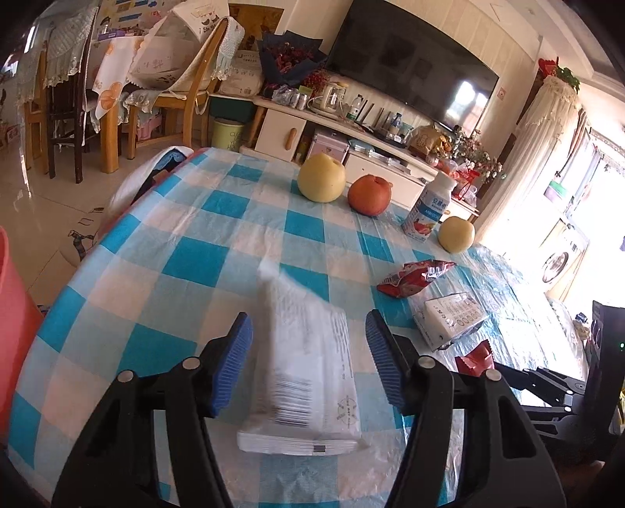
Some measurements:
Question: Give your best guess for how wide the yellow fruit at (322,173) is. Measure in inches.
Answer: 3.0 in.

Question: The yellow fruit at (322,173) is how far from the camera? Measure in inches.
Answer: 13.8 in.

Question: Please determine how far apart the yellow fruit at (322,173) and the white plastic packet at (304,406) are. Measure in inches.
Answer: 12.3 in.

Question: Guess how far the white plastic packet at (304,406) is from the lens. Measure in inches.
Answer: 4.8 in.

